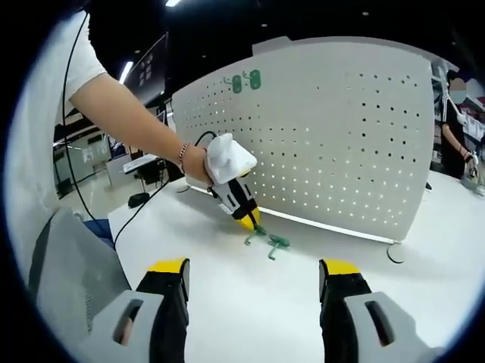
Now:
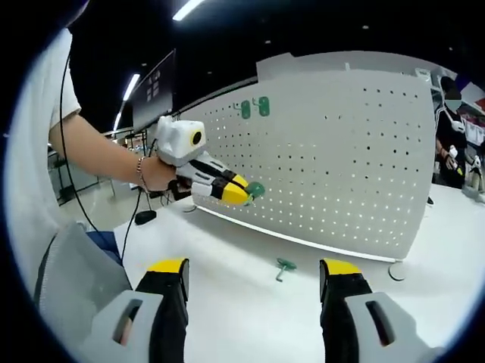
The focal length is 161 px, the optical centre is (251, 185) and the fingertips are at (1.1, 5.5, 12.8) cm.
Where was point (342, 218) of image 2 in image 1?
[338, 194]
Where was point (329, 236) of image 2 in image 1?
[324, 212]
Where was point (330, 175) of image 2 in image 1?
[324, 147]
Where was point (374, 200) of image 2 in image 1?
[371, 175]
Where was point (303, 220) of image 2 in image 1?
[297, 195]
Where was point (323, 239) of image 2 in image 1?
[318, 216]
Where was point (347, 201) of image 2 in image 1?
[343, 175]
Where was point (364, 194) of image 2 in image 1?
[360, 169]
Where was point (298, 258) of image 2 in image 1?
[292, 235]
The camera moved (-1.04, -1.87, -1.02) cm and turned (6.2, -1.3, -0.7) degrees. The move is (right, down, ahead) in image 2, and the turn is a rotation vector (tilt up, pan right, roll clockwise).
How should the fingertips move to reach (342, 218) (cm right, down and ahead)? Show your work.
Same point in image 1: (338, 194)
Lens distortion: too large to triangulate
Depth: about 28.1 cm
Right of the camera: about 18.4 cm
Down from the camera: about 6.7 cm
From the fingertips = (right, down, depth) - fingertips = (18.4, 6.7, 28.1) - (1.1, 5.5, 12.8) = (17.3, 1.2, 15.3) cm
Would closing now pinch that exact spot? no
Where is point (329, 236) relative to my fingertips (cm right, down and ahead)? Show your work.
Same point in image 1: (324, 212)
Lens distortion: too large to triangulate
Depth: about 30.9 cm
Right of the camera: about 17.0 cm
Down from the camera: about 11.1 cm
From the fingertips = (right, down, depth) - fingertips = (17.0, 11.1, 30.9) - (1.1, 5.5, 12.8) = (15.9, 5.6, 18.1) cm
Would closing now pinch that exact spot? no
